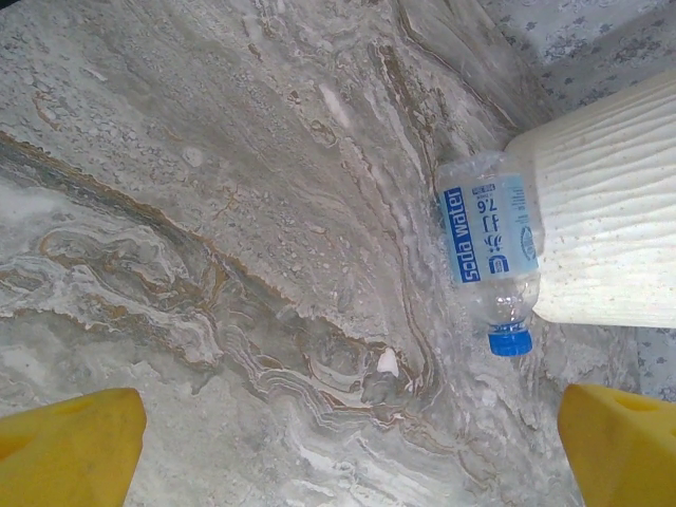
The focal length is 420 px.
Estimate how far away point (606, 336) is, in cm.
57.9
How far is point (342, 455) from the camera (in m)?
0.245
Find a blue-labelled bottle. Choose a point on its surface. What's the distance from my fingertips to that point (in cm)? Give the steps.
Where the fingertips would meet: at (348, 410), depth ~ 9.3 cm
Blue-labelled bottle: at (487, 203), depth ~ 30.9 cm
Forward = object depth - fingertip depth = 30.9 - 9.3 = 21.6 cm
Right of the fingertips ~ 10.6 cm
Down from the fingertips ~ -7.3 cm
Straight-line distance = sqrt(forward**2 + right**2 + down**2) = sqrt(21.6**2 + 10.6**2 + (-7.3)**2) = 25.1 cm
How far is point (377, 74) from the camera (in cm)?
31.9
